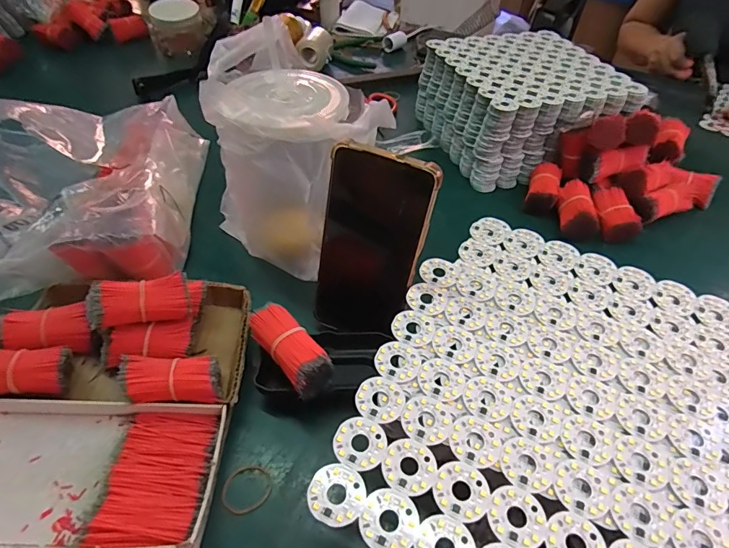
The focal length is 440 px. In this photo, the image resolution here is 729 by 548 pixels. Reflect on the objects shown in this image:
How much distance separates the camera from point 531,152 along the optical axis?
55.0cm

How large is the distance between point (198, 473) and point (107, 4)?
95.1 centimetres

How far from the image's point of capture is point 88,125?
544 millimetres

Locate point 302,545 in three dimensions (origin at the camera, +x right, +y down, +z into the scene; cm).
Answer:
(-4.0, 17.5, 28.1)

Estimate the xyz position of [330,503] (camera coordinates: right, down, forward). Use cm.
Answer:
(-1.8, 12.3, 23.3)

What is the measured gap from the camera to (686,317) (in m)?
0.341

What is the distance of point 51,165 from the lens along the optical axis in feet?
1.830

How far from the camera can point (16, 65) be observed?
0.742m

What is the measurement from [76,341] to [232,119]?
0.216 meters

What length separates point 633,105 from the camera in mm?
542

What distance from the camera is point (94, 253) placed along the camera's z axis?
1.190ft

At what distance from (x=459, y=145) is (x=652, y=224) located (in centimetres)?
24.8

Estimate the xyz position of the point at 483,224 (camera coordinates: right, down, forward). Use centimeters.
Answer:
(10.9, -4.5, 40.0)

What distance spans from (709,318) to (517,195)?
0.861 ft

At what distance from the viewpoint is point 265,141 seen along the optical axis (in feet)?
1.094

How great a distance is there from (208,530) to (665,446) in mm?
293

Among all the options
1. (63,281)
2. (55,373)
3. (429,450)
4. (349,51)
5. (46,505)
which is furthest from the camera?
(349,51)

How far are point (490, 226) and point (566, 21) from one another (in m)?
0.573

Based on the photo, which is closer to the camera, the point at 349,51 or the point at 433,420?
the point at 433,420

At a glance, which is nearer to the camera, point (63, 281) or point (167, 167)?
point (63, 281)

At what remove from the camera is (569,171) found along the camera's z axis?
0.545 metres

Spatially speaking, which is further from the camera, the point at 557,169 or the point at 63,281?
the point at 557,169

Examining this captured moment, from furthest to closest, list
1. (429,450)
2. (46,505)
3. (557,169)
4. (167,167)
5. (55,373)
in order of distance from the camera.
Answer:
(557,169)
(167,167)
(55,373)
(46,505)
(429,450)
